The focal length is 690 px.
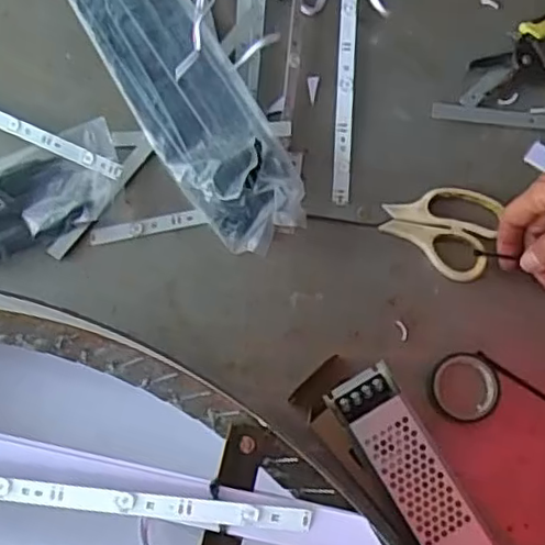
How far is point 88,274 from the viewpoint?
57.8cm

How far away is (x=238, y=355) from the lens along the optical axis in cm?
56.2

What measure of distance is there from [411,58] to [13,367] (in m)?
0.441

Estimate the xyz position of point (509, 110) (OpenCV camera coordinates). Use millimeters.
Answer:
(211, -144, 605)

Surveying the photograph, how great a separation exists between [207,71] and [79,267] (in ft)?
0.665

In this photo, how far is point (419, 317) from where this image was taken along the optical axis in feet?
1.865

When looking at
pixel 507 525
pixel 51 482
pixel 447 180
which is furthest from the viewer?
pixel 447 180

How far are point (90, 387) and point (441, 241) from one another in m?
0.312

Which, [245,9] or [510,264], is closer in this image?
[510,264]

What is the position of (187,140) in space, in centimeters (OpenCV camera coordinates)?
(-7.3, -11.4, 58.6)

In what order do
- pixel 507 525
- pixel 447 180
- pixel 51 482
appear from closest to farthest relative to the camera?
1. pixel 51 482
2. pixel 507 525
3. pixel 447 180

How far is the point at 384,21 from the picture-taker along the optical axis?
62.9 centimetres

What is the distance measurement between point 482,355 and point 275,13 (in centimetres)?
35.2

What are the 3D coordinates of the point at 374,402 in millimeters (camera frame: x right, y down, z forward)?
(75, 96, 511)

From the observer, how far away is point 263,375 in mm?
559

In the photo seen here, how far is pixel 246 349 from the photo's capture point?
1.845 feet

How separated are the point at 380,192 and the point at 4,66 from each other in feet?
1.197

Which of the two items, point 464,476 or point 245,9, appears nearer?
point 464,476

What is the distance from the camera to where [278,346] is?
1.844 ft

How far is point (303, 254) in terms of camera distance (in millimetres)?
577

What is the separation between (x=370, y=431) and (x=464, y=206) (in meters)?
0.211

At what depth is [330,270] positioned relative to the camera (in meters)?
0.575
